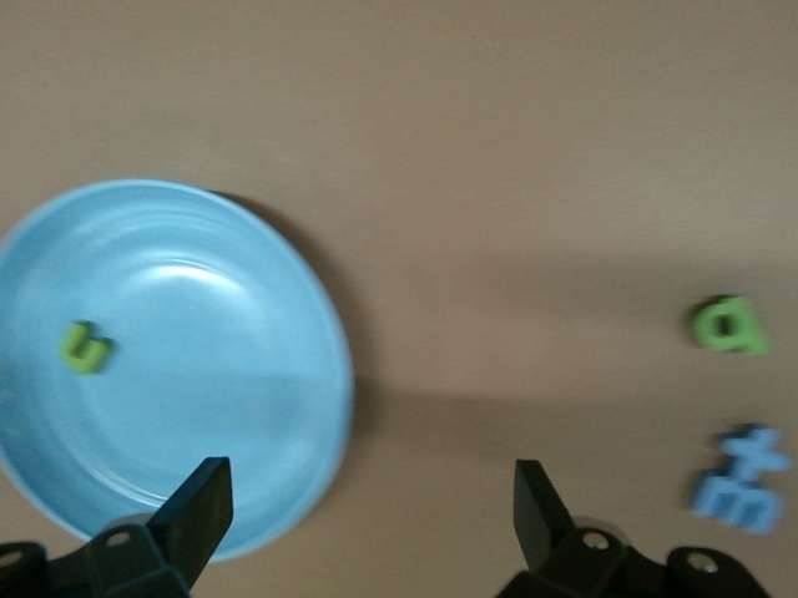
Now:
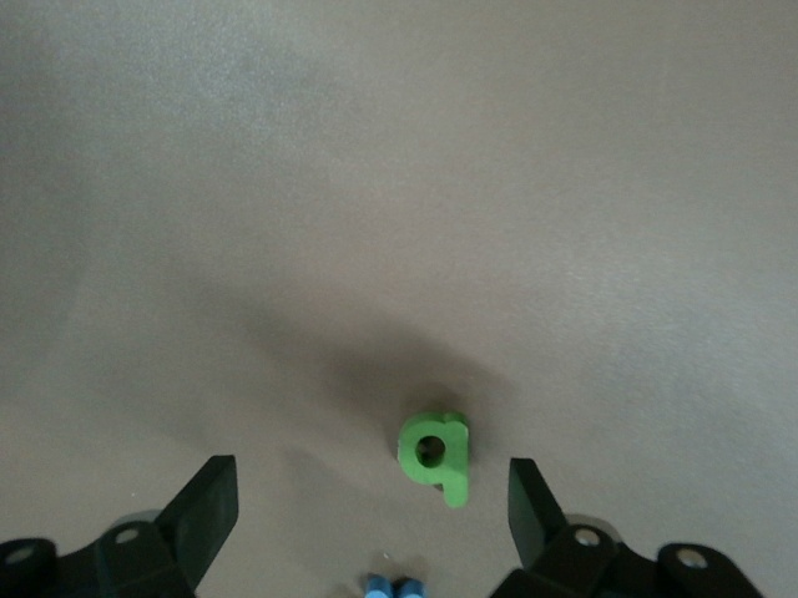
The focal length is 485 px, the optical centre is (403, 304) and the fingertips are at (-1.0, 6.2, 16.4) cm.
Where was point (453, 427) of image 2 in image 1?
[738, 302]
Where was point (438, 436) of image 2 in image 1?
[731, 313]
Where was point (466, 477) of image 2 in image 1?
[765, 331]
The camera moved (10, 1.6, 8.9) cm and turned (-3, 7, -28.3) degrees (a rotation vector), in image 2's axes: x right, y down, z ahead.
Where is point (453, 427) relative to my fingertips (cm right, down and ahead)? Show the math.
Same point in image 1: (738, 302)
Lens distortion: small
With the camera's turn undone = (738, 302) rotated by (3, -7, 28.3) degrees = (628, 412)
Parallax in x = 628 − 453 = 175 px
Pixels from centre = 628 − 403 = 225 px
Depth = (focal length × move right − pixels from centre × move ahead) ÷ parallax = (485 × 10 − 225 × 8.9) ÷ 175 = (4850 − 2002.5) ÷ 175 = 2847.5 ÷ 175 = 16.3 cm
Right of the camera = (x − centre x) × depth ÷ focal length = (453 − 403) × 16.3 ÷ 485 = 1.7 cm
Down from the camera = (y − centre y) × depth ÷ focal length = (427 − 304) × 16.3 ÷ 485 = 4.1 cm
From the fingertips = (right, down, depth) − fingertips = (1.7, 4.1, 16.3) − (-1.0, 6.2, 16.4) = (2.7, -2.1, -0.1) cm
Between the fingers? no
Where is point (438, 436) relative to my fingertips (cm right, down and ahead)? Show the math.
Same point in image 1: (731, 313)
Lens distortion: small
With the camera's turn undone = (731, 313) rotated by (3, -7, 28.3) degrees = (618, 418)
Parallax in x = 618 − 438 = 180 px
Pixels from centre = 618 − 403 = 215 px
Depth = (focal length × move right − pixels from centre × move ahead) ÷ parallax = (485 × 10 − 215 × 8.9) ÷ 180 = (4850 − 1913.5) ÷ 180 = 2936.5 ÷ 180 = 16.3 cm
Right of the camera = (x − centre x) × depth ÷ focal length = (438 − 403) × 16.3 ÷ 485 = 1.2 cm
Down from the camera = (y − centre y) × depth ÷ focal length = (436 − 304) × 16.3 ÷ 485 = 4.4 cm
From the fingertips = (right, down, depth) − fingertips = (1.2, 4.4, 16.3) − (-1.0, 6.2, 16.4) = (2.2, -1.8, -0.1) cm
Between the fingers? maybe
